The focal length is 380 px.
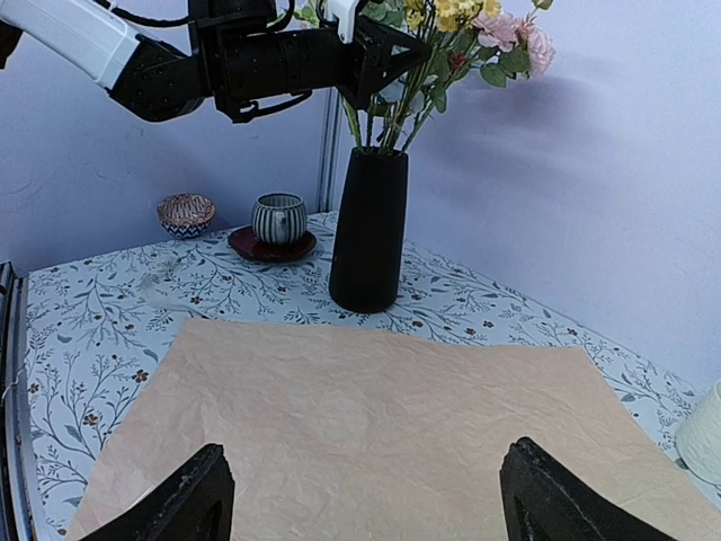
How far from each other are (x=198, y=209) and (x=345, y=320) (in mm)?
427

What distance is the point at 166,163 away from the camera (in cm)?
66.1

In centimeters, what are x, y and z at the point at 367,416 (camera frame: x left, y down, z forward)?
(-0.6, 14.1, 34.8)

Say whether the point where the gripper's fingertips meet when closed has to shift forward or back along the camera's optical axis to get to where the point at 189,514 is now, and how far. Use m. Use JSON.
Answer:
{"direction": "back", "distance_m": 0.025}

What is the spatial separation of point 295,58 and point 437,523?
0.382 meters

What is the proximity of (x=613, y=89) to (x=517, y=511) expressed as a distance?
0.578 m

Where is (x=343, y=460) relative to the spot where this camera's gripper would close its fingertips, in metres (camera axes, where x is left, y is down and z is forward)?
(0.017, 0.111, 0.205)

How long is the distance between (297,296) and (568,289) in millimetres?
426

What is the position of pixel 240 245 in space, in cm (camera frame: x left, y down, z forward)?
(21.1, -4.0, 64.6)

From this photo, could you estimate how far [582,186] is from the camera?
508 mm

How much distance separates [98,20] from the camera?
0.217 meters

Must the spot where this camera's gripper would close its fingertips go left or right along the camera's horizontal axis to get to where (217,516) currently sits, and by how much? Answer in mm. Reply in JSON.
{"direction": "left", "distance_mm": 40}

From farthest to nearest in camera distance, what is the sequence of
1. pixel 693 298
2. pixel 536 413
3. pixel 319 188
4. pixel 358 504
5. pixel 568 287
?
pixel 319 188
pixel 568 287
pixel 693 298
pixel 536 413
pixel 358 504

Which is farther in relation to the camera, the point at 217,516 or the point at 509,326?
the point at 509,326

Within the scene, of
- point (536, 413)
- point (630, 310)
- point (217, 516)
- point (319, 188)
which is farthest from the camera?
point (319, 188)

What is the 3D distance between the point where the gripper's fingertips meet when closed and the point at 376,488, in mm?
221

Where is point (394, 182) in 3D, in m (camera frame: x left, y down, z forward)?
(-0.040, -0.105, 0.458)

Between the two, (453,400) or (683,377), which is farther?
(683,377)

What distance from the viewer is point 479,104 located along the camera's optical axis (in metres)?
0.604

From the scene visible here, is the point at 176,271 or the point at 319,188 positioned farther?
the point at 319,188

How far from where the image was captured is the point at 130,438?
261mm

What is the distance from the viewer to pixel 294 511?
0.246 meters

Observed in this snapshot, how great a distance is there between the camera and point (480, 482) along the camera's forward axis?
0.284m

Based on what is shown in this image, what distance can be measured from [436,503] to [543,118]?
0.548 metres

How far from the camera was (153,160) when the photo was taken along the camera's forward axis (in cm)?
64.2

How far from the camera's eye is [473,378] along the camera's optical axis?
415mm

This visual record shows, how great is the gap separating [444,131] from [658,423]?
1.932ft
